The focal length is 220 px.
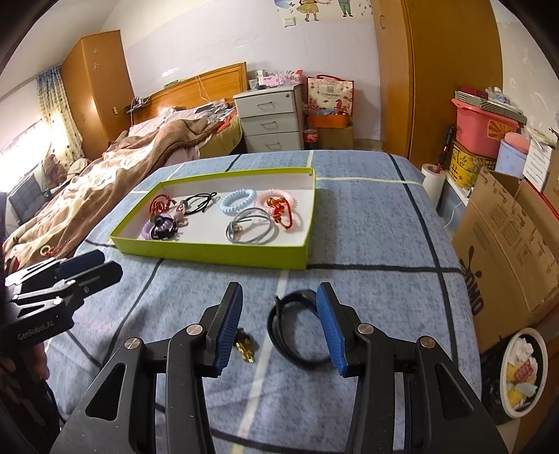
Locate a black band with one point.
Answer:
(297, 328)

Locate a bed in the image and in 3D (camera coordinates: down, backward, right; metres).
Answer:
(105, 168), at (-0.446, -1.042, -1.154)

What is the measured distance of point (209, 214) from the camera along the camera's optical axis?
289 millimetres

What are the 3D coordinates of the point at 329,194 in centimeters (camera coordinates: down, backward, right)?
(-5.5, -28.5, 7.0)

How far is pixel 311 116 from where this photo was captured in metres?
1.367

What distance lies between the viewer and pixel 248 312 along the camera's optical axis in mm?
176

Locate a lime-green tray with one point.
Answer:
(213, 250)

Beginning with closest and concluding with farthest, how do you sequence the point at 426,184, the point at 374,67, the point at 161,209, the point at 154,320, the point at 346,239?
the point at 154,320 → the point at 346,239 → the point at 161,209 → the point at 426,184 → the point at 374,67

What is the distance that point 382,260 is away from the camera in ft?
0.623

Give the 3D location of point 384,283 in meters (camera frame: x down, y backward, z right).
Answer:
(0.043, -0.171, 0.095)

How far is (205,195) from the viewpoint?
330mm

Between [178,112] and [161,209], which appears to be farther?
[178,112]

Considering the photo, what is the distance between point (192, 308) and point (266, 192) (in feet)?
0.593

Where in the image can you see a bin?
[521,370]

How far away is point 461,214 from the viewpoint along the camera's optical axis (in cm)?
51.6

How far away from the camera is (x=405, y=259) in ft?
0.607

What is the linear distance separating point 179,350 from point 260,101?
1396 millimetres

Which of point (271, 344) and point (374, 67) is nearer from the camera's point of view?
point (271, 344)

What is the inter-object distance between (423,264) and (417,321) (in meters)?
0.063

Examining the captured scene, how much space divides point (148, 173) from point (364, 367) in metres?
0.873

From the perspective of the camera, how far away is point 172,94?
1553 millimetres
